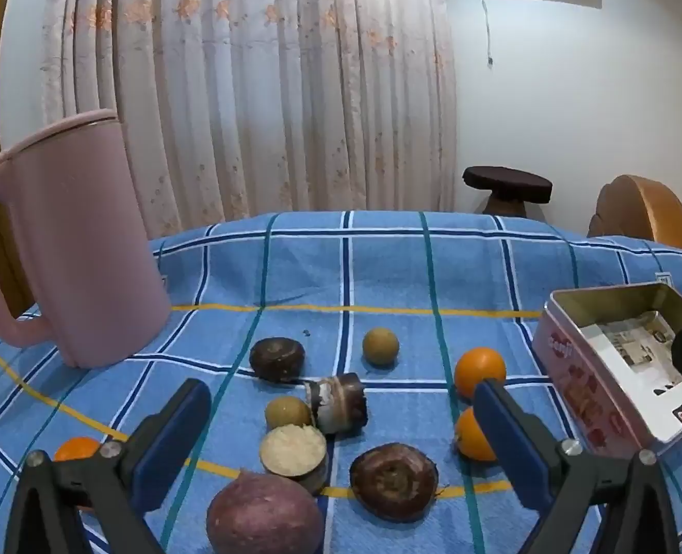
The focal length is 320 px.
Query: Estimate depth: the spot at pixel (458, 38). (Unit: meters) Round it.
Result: Approximately 1.81 meters.
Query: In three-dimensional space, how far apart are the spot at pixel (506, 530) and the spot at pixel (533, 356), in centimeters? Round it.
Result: Approximately 15 centimeters.
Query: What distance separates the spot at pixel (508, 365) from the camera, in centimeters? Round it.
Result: Approximately 21 centimeters.
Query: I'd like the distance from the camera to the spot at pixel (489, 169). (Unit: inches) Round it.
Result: Approximately 74 inches.
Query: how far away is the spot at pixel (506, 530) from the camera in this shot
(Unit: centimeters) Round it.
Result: Approximately 10 centimeters.
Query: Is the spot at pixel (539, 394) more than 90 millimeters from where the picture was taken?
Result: Yes.
